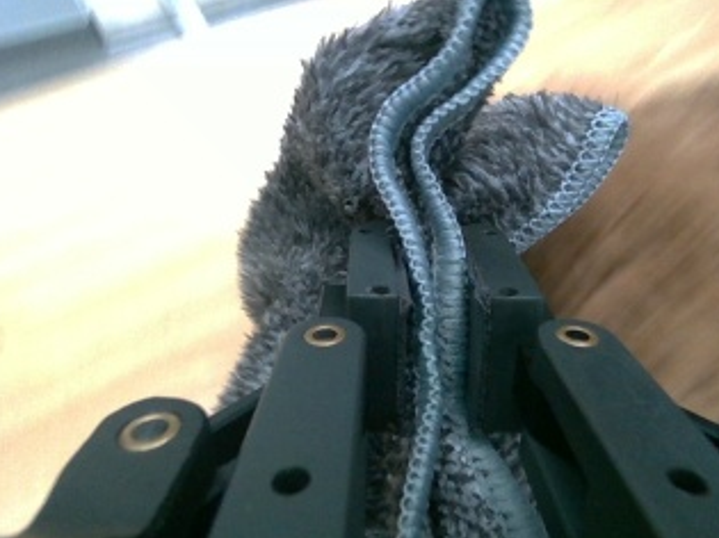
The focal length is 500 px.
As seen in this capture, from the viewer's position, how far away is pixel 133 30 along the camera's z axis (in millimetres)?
1594

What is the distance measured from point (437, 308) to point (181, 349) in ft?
0.624

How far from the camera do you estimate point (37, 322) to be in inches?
10.49

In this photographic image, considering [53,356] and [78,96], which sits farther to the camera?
[78,96]

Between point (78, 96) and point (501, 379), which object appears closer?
point (501, 379)

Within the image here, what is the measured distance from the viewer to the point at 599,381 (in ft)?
0.211

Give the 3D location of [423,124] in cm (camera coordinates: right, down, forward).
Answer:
(1.3, -3.0, 10.2)

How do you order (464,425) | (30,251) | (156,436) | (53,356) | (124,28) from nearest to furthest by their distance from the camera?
(156,436) < (464,425) < (53,356) < (30,251) < (124,28)

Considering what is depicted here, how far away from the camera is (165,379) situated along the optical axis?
0.243 meters

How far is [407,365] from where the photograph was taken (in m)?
0.092

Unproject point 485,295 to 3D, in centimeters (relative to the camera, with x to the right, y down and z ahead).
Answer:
(2.1, 0.4, 8.3)

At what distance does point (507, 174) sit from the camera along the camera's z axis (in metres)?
0.116

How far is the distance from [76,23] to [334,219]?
1.825 m

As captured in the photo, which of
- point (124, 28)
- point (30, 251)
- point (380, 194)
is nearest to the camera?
point (380, 194)

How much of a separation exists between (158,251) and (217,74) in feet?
0.549

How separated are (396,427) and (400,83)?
0.072m

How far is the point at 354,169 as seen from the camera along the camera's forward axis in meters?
0.110

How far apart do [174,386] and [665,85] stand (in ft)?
1.250

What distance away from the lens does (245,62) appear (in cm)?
38.8

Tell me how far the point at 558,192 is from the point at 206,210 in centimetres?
23.5

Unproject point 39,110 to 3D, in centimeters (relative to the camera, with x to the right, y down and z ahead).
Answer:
(-22.7, -11.3, 36.7)

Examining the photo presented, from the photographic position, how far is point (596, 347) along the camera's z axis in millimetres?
71

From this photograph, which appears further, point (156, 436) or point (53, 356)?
point (53, 356)
